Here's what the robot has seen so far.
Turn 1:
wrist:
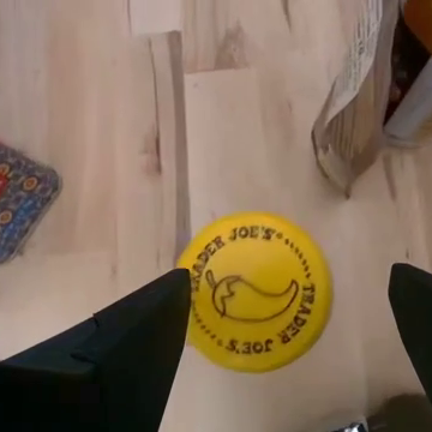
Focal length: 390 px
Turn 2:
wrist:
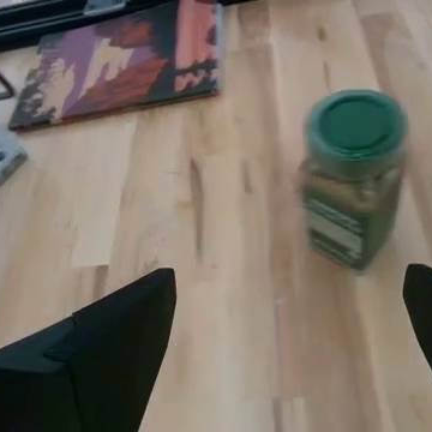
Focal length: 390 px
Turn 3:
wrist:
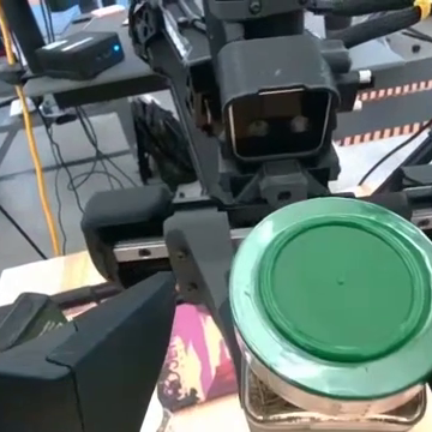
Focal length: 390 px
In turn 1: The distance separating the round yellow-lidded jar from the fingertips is 0.01 m.
